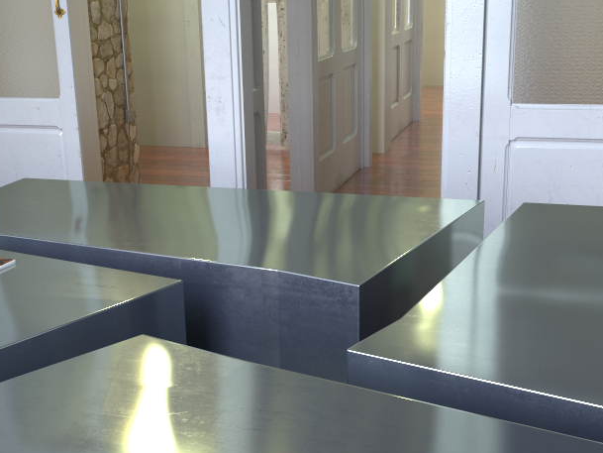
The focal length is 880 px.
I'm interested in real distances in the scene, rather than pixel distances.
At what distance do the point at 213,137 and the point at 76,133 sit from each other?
549 mm

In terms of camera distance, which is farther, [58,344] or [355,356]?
[58,344]

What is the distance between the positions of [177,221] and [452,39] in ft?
4.21

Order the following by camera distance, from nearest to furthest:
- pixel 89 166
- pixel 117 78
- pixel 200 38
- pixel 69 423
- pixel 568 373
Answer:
pixel 69 423
pixel 568 373
pixel 89 166
pixel 117 78
pixel 200 38

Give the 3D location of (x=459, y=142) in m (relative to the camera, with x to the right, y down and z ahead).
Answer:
(0.49, -0.26, 2.78)

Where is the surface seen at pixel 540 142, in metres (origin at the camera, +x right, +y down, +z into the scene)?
(0.73, -0.26, 2.74)

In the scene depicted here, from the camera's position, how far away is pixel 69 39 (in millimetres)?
3088

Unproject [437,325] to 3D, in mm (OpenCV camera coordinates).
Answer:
(188, 138, 1233)

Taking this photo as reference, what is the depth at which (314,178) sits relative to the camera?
13.9 ft

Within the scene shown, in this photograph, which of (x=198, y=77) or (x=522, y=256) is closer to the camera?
(x=522, y=256)

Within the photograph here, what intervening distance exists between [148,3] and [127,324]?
5.00 meters

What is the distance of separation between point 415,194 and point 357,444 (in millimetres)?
3822

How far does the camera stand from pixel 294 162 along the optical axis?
13.9 feet

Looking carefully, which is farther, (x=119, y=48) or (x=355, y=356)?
(x=119, y=48)

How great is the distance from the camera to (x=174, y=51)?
19.8 ft

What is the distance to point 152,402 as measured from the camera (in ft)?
3.34

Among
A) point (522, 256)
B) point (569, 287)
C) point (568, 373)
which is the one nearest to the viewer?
point (568, 373)

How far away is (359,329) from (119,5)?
12.1ft

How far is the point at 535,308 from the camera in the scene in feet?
4.23

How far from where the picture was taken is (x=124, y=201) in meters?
1.96

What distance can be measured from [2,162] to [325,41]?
290cm

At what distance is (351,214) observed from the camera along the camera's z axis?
1.81 metres

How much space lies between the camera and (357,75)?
5.13m
